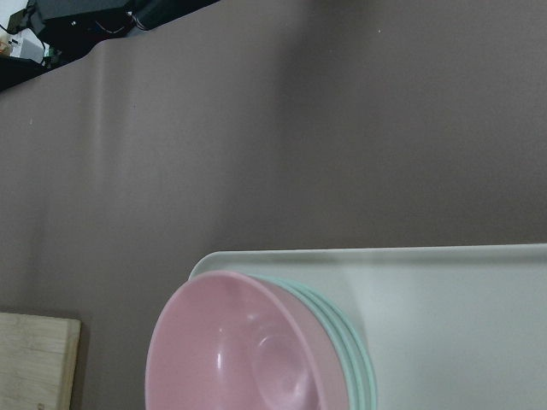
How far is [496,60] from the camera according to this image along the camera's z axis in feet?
0.923

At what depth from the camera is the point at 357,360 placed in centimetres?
21.6

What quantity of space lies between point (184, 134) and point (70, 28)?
0.999 ft

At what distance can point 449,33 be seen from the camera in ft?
0.993

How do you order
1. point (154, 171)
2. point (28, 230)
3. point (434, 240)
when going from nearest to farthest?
point (434, 240) < point (154, 171) < point (28, 230)

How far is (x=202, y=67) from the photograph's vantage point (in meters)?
0.423

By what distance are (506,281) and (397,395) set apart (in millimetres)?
102

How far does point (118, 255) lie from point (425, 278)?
1.006 feet

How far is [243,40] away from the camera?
40.4 centimetres

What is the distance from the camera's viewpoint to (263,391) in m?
0.277

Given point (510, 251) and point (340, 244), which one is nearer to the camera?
point (510, 251)

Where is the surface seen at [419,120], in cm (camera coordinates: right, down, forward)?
(10.9, -6.3, 29.8)

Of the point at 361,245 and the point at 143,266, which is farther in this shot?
the point at 143,266

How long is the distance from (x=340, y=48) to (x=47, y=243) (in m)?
0.407

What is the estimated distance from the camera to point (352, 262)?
0.967ft

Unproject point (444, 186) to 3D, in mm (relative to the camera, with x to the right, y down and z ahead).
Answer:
(120, -12, 279)

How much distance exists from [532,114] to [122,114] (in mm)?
412

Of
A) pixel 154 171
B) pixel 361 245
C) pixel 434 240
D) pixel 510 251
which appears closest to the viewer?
pixel 510 251

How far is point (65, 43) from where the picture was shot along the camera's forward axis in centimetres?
59.9

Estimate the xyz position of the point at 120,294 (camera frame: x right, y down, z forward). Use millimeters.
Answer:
(-158, 93, 405)

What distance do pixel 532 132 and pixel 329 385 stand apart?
209 mm

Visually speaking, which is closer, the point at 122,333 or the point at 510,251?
the point at 510,251

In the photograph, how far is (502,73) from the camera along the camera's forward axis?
0.910ft
